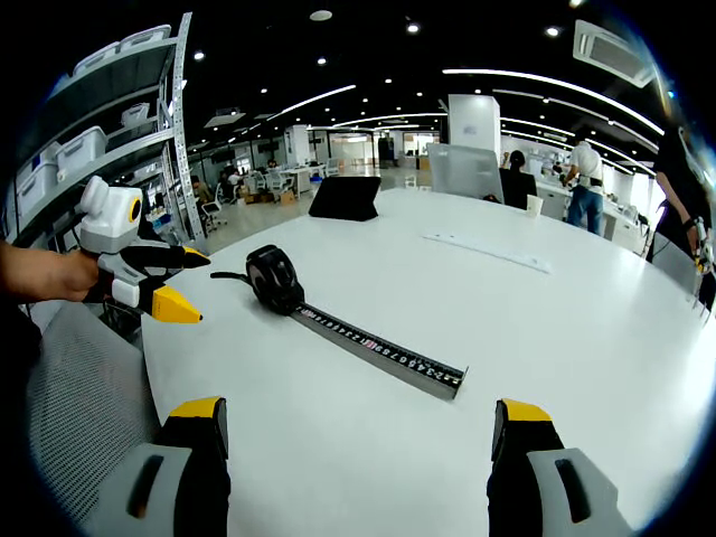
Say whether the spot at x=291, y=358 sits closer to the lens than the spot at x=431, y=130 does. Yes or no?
Yes
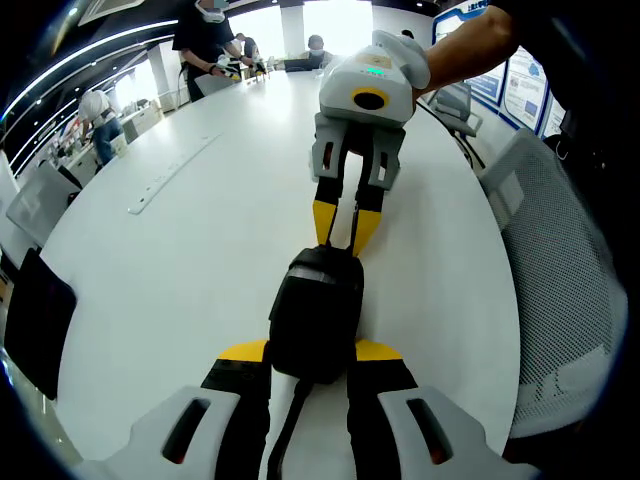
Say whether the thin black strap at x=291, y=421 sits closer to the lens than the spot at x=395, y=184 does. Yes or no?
Yes
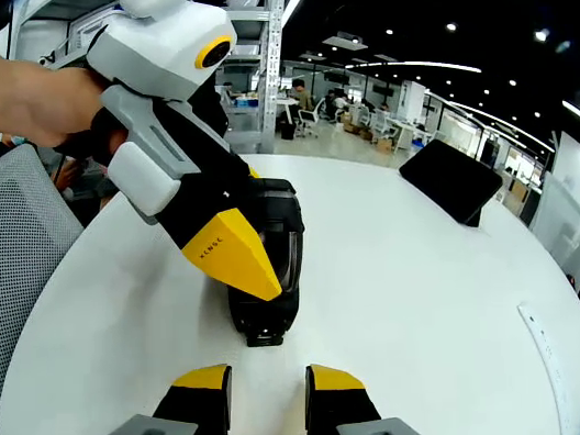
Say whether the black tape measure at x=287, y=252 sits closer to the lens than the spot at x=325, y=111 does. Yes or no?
Yes
